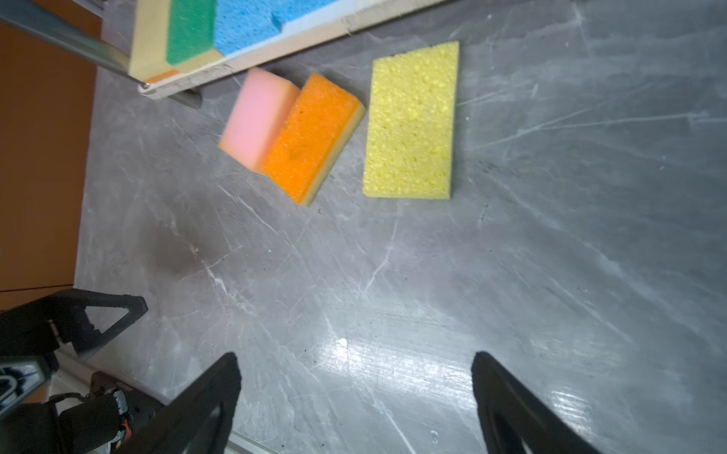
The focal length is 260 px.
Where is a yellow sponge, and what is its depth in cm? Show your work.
Position in the image: (407, 171)
Edge pixels: (406, 197), (415, 51)
Apparent size = √((415 - 406)² + (197 - 51)²) = 146 px
True size ≈ 12.2 cm
Distance = focal length × true size / apparent size = 260 × 12.2 / 146 = 21.7 cm
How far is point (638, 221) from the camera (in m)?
0.165
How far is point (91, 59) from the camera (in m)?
0.283
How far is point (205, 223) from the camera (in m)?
0.356
